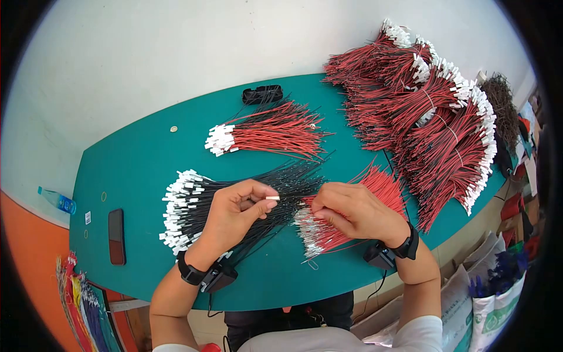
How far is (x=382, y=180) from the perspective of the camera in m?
0.350

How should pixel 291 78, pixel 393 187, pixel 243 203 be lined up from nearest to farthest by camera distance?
pixel 243 203 < pixel 393 187 < pixel 291 78

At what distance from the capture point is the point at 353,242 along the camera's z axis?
304 mm

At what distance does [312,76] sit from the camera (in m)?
0.500

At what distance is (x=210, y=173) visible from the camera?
0.397m

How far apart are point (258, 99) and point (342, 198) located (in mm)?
347

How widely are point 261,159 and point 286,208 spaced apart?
12.8 cm

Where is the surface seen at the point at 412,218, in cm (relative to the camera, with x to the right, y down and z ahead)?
(30.5, 10.6, 30.4)

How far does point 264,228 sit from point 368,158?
11.05 inches

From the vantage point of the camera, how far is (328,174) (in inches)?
14.53

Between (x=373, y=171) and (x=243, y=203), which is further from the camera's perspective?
(x=373, y=171)

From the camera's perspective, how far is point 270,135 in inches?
15.52

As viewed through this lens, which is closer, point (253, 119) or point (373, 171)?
point (373, 171)

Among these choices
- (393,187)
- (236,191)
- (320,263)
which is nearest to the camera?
(236,191)

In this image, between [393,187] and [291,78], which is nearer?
[393,187]

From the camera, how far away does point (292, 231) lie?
0.326 meters

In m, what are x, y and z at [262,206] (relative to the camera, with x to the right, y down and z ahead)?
(-0.017, 0.049, 0.248)

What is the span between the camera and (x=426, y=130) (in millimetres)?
291

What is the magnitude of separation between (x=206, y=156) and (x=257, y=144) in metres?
0.132

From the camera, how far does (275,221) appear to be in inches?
13.06

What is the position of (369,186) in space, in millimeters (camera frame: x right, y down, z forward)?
(200, 32, 345)

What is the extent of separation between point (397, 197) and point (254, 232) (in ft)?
1.018

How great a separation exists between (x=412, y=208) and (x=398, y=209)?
1.92 inches
